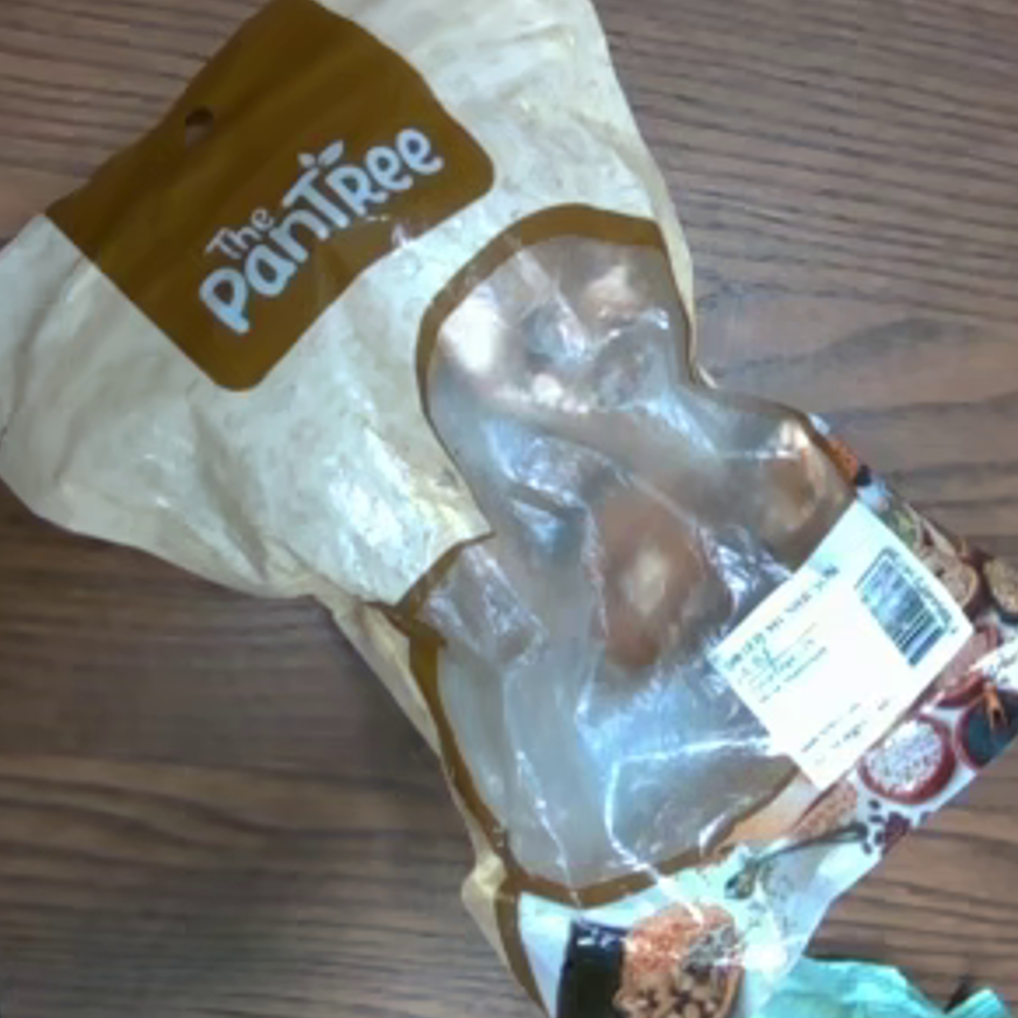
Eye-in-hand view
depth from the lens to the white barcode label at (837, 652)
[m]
0.233 m
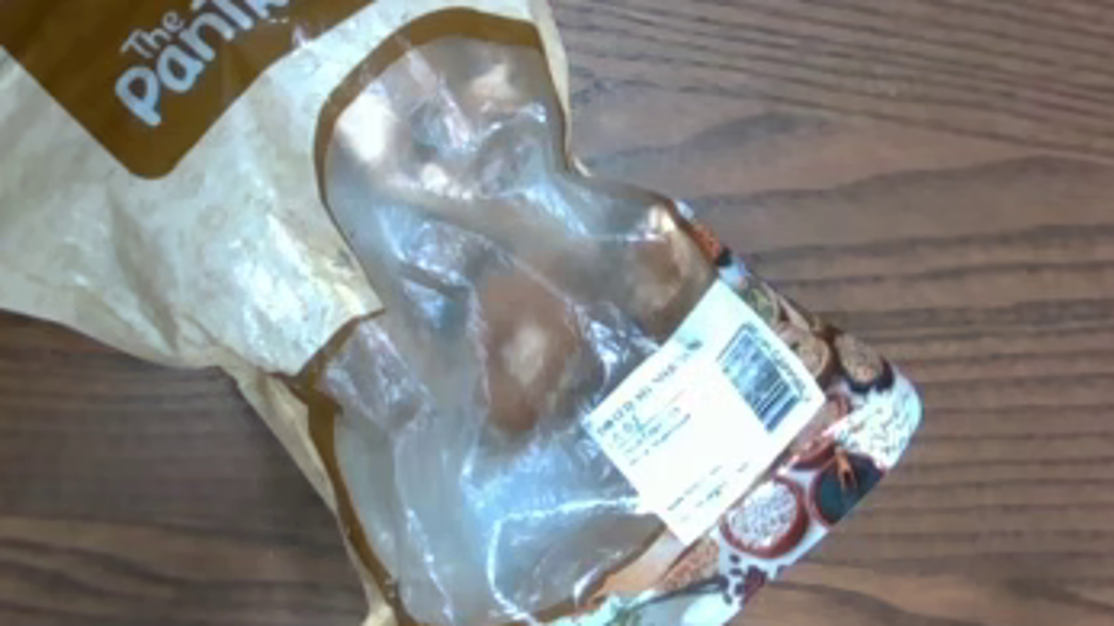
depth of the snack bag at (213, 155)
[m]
0.199 m
